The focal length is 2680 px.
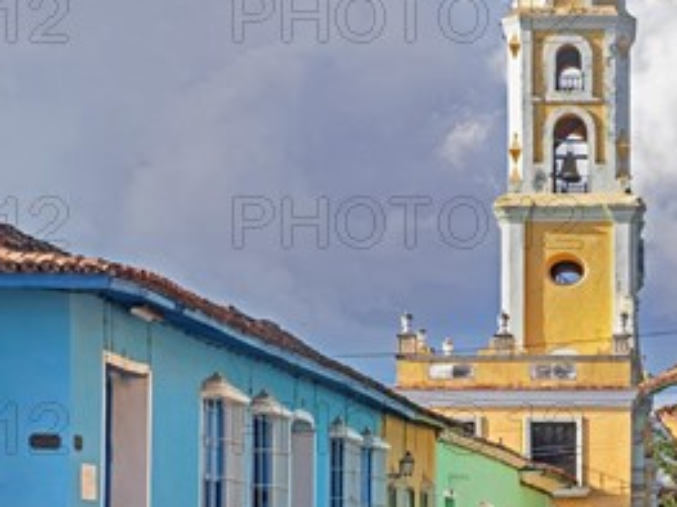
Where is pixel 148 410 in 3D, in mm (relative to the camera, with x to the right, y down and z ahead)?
(-1708, 1410, 24141)

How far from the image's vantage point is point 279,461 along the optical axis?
99.0 feet

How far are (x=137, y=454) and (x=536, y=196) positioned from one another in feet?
124

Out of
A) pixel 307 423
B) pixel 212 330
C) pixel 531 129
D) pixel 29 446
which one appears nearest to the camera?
pixel 29 446

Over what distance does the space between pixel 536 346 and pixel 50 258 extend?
139ft

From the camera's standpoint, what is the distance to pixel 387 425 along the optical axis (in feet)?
129

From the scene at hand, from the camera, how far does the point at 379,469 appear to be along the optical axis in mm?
38014

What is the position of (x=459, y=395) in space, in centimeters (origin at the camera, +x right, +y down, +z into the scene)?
(276, 323, 6102)

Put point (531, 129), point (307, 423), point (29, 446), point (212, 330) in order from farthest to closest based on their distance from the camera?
point (531, 129) > point (307, 423) > point (212, 330) > point (29, 446)

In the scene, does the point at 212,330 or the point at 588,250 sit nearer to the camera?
the point at 212,330

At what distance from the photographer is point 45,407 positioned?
829 inches

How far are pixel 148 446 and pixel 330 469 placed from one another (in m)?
9.63

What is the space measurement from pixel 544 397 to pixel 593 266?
325 cm

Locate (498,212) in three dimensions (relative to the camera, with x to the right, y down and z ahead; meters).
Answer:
(3.65, -0.94, 61.13)

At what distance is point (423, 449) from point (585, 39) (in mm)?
18638

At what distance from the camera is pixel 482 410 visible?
201ft

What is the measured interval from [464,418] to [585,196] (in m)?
5.79

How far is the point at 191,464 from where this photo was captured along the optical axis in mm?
26182

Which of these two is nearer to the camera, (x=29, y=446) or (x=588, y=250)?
(x=29, y=446)

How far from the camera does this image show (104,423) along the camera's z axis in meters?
22.5

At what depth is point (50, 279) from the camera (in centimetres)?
2068

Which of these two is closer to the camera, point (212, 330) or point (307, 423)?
point (212, 330)

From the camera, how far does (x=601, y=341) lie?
204ft
